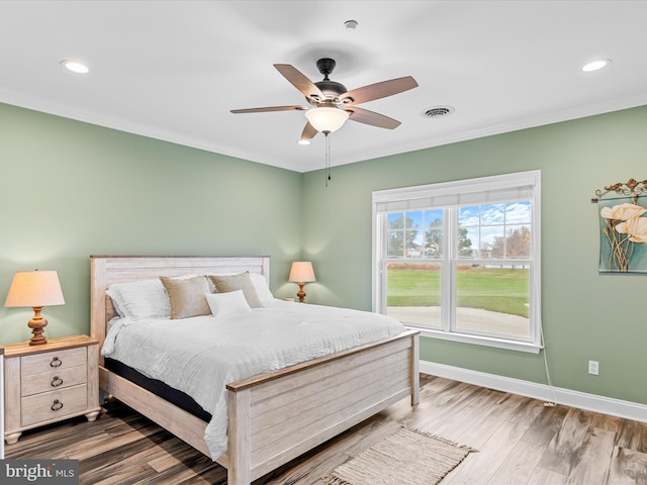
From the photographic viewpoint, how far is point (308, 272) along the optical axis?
5.26m

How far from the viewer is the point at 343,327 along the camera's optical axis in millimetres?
3018

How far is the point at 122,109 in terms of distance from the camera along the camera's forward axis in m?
3.51

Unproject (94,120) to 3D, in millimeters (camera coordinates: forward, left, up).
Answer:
(3631, 2149, 1143)

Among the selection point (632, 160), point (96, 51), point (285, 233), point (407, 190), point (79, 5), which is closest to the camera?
point (79, 5)

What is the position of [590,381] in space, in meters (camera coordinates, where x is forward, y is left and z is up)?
(3.39, -2.34, -1.22)

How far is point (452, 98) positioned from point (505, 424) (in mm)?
2702

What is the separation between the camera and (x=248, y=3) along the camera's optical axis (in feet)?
6.59

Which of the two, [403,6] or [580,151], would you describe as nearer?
[403,6]

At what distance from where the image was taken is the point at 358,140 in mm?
4441

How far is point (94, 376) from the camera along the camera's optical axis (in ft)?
10.4

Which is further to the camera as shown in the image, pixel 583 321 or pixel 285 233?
pixel 285 233

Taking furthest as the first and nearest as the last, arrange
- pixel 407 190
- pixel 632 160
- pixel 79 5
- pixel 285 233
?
pixel 285 233
pixel 407 190
pixel 632 160
pixel 79 5

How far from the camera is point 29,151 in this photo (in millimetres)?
3289

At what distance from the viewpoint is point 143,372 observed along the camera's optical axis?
2.86 m

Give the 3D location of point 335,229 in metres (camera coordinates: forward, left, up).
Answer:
(5.36, -0.16, 0.18)

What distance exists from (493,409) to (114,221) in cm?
394

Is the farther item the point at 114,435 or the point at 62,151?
the point at 62,151

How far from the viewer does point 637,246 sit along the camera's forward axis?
10.4 feet

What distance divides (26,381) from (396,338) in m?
2.86

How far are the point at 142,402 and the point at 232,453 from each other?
3.74ft

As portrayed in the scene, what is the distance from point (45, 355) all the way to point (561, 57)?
426 cm

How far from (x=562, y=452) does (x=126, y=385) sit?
3.25m
